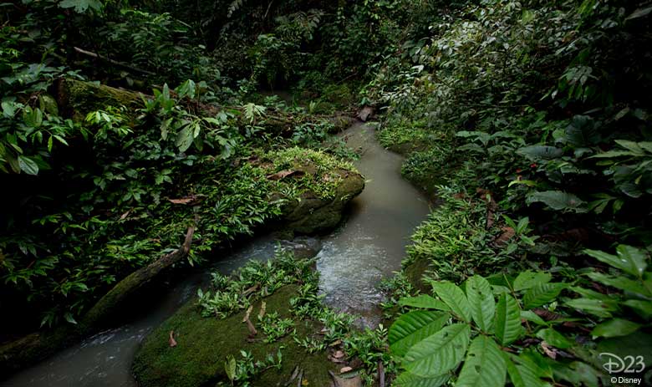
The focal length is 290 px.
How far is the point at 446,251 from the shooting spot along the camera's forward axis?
3039 millimetres

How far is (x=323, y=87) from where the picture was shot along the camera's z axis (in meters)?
9.34

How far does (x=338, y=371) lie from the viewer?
91.1 inches

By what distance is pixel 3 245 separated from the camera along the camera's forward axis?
2.91m

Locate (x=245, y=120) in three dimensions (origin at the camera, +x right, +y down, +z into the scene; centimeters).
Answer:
(-162, -146, 582)

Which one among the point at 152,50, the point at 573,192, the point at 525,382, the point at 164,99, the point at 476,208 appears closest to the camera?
the point at 525,382

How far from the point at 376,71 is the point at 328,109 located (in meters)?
1.89

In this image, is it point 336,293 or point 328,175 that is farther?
point 328,175

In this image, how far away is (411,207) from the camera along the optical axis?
15.2 ft

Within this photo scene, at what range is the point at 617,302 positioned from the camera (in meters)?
0.89

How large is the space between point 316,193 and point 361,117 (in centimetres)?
446

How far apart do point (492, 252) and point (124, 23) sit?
7436mm

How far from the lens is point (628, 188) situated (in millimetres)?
2057

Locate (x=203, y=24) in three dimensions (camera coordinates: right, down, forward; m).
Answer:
(-4.35, -6.00, 10.32)

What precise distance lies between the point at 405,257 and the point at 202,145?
3.46 m

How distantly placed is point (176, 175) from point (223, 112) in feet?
4.69

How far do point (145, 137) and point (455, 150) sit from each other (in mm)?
4897

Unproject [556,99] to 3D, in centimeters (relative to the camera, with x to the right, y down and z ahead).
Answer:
(291, -120, 368)

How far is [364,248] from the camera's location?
3980 millimetres

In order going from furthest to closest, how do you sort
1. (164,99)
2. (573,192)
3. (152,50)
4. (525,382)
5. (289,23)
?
(289,23)
(152,50)
(164,99)
(573,192)
(525,382)

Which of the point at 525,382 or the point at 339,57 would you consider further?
the point at 339,57

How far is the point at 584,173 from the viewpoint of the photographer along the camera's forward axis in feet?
8.25
